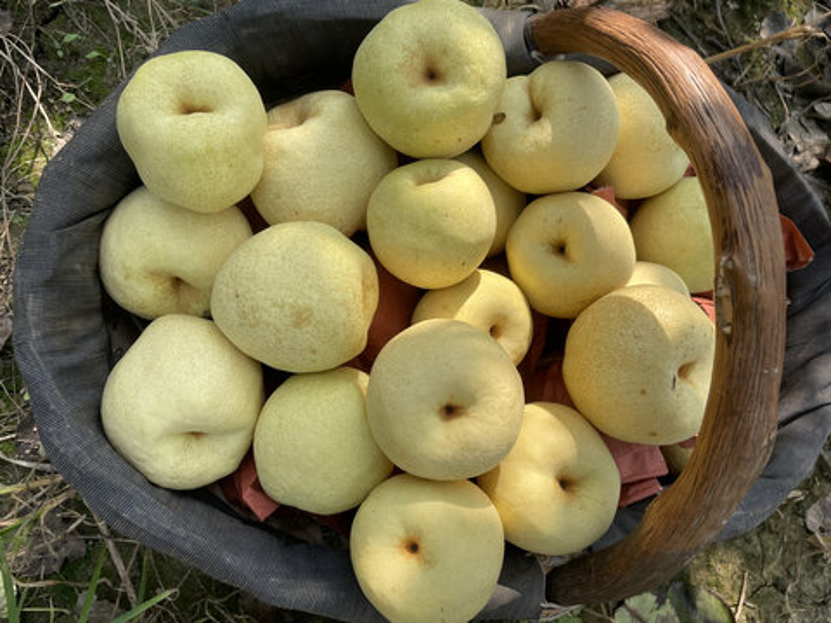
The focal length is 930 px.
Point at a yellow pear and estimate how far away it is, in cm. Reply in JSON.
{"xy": [182, 404], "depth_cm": 51.0}
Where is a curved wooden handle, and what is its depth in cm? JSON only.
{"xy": [734, 305], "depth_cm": 44.5}
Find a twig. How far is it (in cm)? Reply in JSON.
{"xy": [767, 42], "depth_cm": 56.6}
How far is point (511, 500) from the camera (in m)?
0.521
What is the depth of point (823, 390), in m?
0.597
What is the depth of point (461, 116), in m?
0.519
